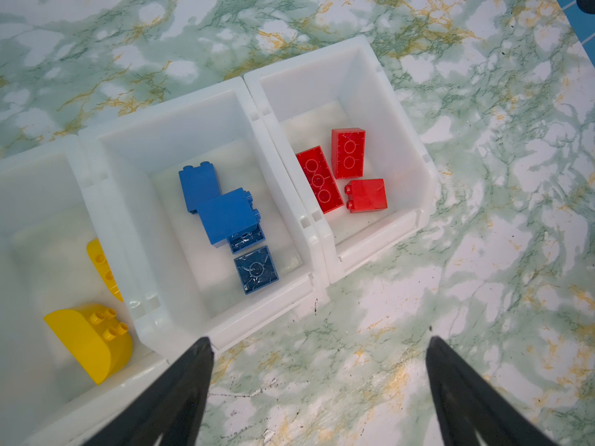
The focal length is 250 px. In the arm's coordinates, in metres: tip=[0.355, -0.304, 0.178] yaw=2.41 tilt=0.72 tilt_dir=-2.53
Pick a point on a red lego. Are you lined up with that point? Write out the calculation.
Red lego: pixel (311, 158)
Spot straight below the gripper: (286, 306)
Offset right in the picture ≈ 0.023 m
Offset up in the picture ≈ 0.132 m
Picture right, in the arm's axes = (cos(yaw), sin(yaw)) = (cos(2.41), sin(2.41)) = (-0.744, 0.668)
Picture up, in the arm's axes = (-sin(yaw), cos(yaw)) = (-0.668, -0.744)
Move = offset right × picture right + offset up × picture up = 0.023 × (-0.744, 0.668) + 0.132 × (-0.668, -0.744) = (-0.105, -0.083) m
Target = tip + move = (0.355, -0.304) + (-0.105, -0.083) = (0.250, -0.387) m
Length of the move = √((-0.105)² + (-0.083)²) = 0.134 m
Lined up (within 0.02 m)? 0.134 ≥ 0.02, so no
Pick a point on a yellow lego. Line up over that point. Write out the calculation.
Yellow lego: pixel (88, 329)
Spot straight below the gripper: (286, 306)
Offset right in the picture ≈ -0.149 m
Offset up in the picture ≈ -0.012 m
Picture right, in the arm's axes = (cos(yaw), sin(yaw)) = (cos(2.41), sin(2.41)) = (-0.744, 0.668)
Picture up, in the arm's axes = (-sin(yaw), cos(yaw)) = (-0.668, -0.744)
Move = offset right × picture right + offset up × picture up = -0.149 × (-0.744, 0.668) + (-0.012) × (-0.668, -0.744) = (0.119, -0.091) m
Target = tip + move = (0.355, -0.304) + (0.119, -0.091) = (0.474, -0.395) m
Length of the move = √(0.119² + (-0.091)²) = 0.150 m
Lined up to begin with (within 0.02 m)? 0.150 ≥ 0.02, so no
